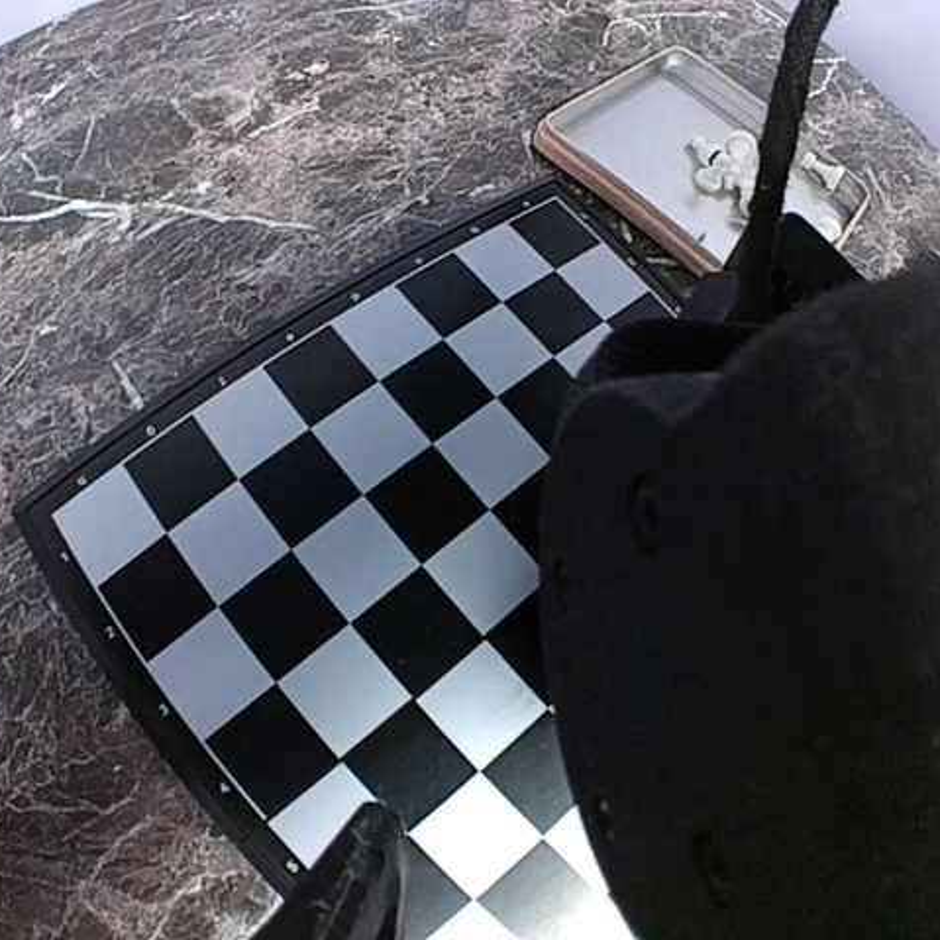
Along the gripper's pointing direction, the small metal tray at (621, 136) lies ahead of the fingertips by 33.7 cm.
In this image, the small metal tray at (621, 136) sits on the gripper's right.
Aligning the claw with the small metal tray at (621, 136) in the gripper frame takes 5.4 cm right and 12.0 cm up.
